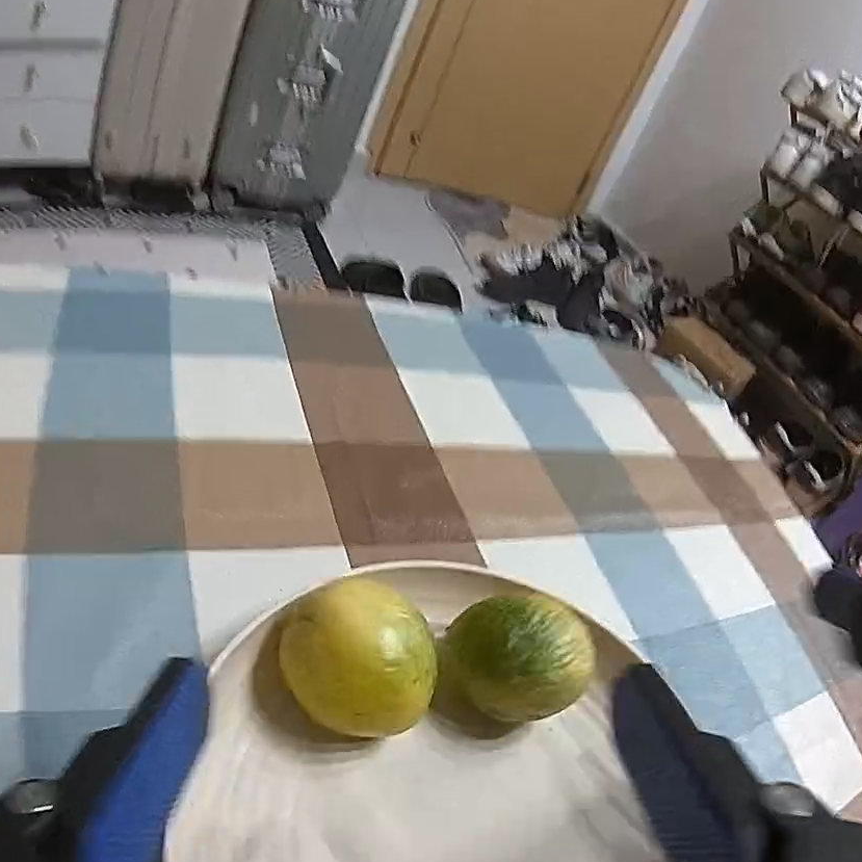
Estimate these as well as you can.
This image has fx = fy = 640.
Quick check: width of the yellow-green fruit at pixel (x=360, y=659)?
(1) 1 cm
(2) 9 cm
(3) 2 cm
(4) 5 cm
4
